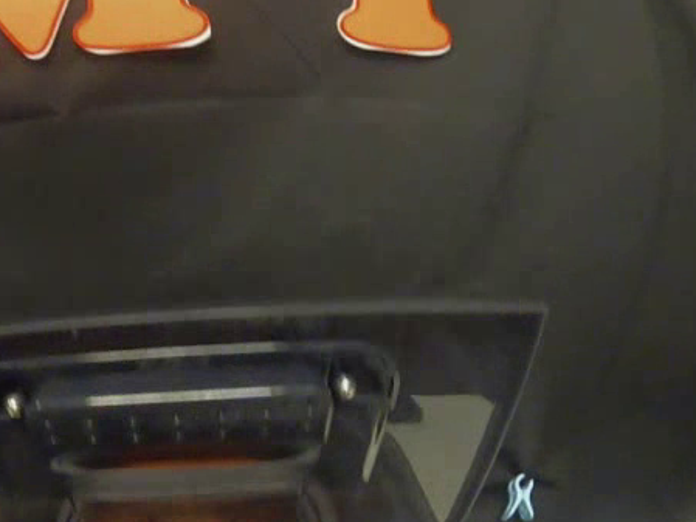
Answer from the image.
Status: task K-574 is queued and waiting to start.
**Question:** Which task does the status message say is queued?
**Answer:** K-574

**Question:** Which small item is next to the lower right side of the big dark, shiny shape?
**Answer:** A small light blue clip is next to the dark, shiny shape.

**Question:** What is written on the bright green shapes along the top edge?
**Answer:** The shapes are orange, not green.

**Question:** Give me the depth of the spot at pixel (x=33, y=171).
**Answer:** 0.518 m

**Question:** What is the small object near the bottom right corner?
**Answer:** A light blue clip

